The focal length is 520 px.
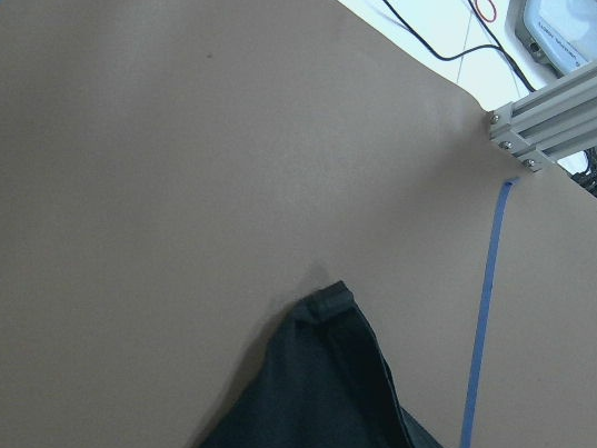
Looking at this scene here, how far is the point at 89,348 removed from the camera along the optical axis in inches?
10.44

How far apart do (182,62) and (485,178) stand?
0.276 meters

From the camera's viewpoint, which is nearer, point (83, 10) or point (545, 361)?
point (83, 10)

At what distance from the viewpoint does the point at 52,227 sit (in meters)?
0.272

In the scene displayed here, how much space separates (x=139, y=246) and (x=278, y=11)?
0.211 m

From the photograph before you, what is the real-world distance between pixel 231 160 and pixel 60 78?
10.9 centimetres

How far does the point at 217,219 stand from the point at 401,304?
15.0 centimetres

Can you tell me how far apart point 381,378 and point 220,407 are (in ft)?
0.364

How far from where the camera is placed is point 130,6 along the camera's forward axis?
0.328 metres

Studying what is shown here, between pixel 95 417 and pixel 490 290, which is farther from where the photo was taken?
pixel 490 290

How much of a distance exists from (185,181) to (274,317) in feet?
0.328

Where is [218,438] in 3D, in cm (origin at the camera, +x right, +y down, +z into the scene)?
(-4.3, 11.7, 27.8)

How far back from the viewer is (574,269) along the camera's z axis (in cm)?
49.2

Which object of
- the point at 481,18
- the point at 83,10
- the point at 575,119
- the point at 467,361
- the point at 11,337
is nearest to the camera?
the point at 11,337

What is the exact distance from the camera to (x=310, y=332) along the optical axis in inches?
12.81

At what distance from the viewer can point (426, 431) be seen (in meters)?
0.352

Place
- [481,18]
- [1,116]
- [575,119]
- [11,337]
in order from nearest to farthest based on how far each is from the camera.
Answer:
[11,337], [1,116], [575,119], [481,18]

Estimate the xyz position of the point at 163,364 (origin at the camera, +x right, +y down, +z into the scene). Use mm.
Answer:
(-74, 77, 281)

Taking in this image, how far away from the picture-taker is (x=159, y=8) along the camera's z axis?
0.339 m

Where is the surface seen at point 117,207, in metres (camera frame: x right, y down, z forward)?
(-0.102, -0.009, 0.292)

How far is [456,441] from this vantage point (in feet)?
1.197

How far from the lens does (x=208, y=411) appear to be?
0.285 metres
